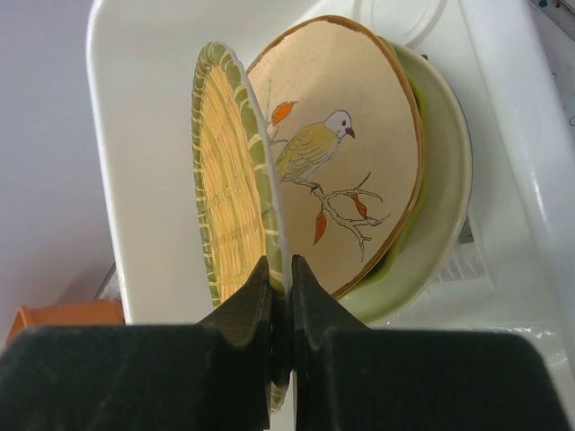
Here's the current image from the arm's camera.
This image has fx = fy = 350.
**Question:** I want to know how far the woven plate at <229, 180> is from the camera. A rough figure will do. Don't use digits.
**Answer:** Twenty centimetres.

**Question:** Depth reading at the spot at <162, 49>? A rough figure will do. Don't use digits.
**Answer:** Thirty centimetres.

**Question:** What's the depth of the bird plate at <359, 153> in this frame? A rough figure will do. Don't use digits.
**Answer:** Twenty-two centimetres.

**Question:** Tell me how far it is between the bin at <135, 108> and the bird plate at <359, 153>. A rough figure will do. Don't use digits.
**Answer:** Twenty centimetres.

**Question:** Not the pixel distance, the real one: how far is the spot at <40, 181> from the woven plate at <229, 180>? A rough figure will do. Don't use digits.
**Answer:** Forty centimetres.

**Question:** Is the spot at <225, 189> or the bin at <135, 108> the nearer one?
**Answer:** The spot at <225, 189>.

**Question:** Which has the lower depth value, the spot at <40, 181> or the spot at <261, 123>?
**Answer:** The spot at <261, 123>.

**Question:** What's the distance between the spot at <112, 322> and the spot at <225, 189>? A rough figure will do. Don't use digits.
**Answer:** Fifty-eight centimetres.

